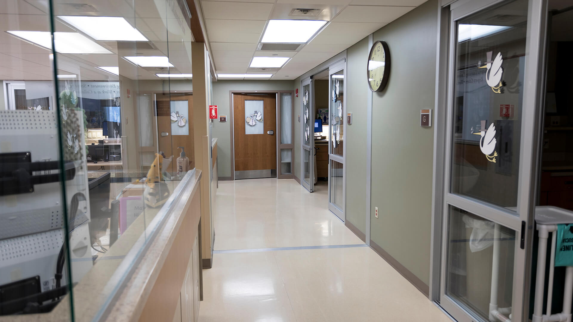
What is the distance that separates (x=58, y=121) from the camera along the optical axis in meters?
0.50

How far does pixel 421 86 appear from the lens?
3.07m

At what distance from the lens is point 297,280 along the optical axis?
3359mm

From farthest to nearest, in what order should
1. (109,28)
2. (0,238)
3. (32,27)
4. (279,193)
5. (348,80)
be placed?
(279,193) > (348,80) > (109,28) > (32,27) > (0,238)

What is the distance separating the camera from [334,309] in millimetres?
2855

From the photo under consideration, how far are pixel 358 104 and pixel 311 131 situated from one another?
8.99 feet

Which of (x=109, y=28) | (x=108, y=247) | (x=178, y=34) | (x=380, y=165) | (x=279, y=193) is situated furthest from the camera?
(x=279, y=193)

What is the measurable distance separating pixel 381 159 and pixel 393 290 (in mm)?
1374

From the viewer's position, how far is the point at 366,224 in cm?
436

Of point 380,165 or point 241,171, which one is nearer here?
point 380,165

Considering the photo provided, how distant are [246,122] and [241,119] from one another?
0.51 ft

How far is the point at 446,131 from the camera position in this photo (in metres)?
2.78

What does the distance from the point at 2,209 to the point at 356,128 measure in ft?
14.4

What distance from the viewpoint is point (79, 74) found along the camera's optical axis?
1419mm

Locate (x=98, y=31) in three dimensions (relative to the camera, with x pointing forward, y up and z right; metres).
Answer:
(1.23, 0.44, -0.64)

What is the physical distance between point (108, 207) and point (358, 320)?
2184 mm

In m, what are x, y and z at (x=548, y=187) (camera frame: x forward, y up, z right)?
(3.83, -0.28, 2.77)

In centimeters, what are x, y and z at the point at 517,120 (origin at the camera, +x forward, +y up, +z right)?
(211, 24, 135)

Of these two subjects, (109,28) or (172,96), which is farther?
(172,96)

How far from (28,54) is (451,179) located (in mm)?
2679

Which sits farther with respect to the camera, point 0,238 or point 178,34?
point 178,34

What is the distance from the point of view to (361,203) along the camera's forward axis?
4.54 meters

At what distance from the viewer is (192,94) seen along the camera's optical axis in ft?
11.0
